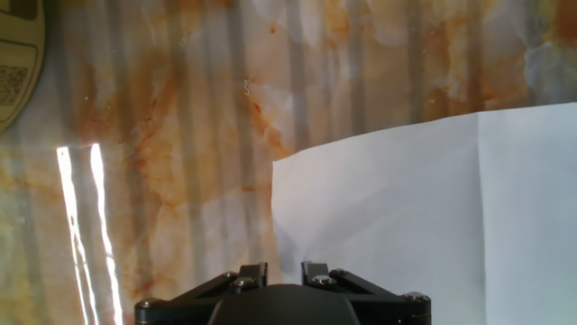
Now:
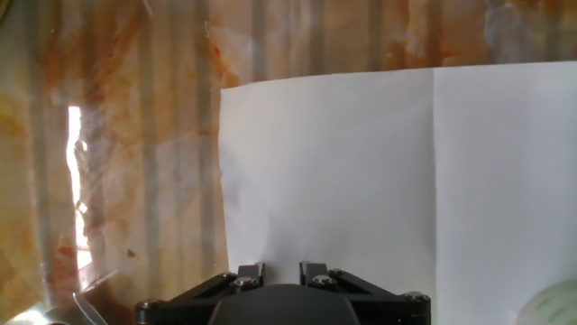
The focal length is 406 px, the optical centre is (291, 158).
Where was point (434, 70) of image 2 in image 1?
[478, 115]
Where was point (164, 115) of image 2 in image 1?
[207, 174]
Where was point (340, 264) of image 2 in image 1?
hidden
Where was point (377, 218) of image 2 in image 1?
[425, 261]
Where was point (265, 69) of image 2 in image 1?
[307, 122]
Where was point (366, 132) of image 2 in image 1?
[411, 178]
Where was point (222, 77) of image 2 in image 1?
[263, 133]
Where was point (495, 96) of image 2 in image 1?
[537, 136]
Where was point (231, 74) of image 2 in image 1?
[272, 130]
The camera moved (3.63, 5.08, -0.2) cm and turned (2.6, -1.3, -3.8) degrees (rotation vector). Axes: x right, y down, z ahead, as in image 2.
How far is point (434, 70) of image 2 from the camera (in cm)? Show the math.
Same point in image 1: (478, 115)
Lens distortion: small
Corrected for the turn = (478, 115) rotated by (-2.6, 1.3, 3.8) degrees = (491, 146)
Disparity in y = 146 - 70 = 76 px
Pixels from centre = 146 - 158 = -12 px
Depth = (focal length * move down - pixels from centre * move ahead) / disparity = (406 * 5.08 - (-12) * (-0.2)) / 76 = (2062.48 - 2.4) / 76 = 2060.08 / 76 = 27.1 cm
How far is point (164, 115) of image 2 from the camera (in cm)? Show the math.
Same point in image 1: (207, 174)
Lens distortion: small
Corrected for the turn = (207, 174) rotated by (-2.6, 1.3, 3.8) degrees = (215, 187)
Disparity in y = 187 - 115 = 72 px
Pixels from centre = 187 - 158 = 29 px
Depth = (focal length * move down - pixels from centre * move ahead) / disparity = (406 * 5.08 - 29 * (-0.2)) / 72 = (2062.48 - (-5.8)) / 72 = 2068.28 / 72 = 28.7 cm
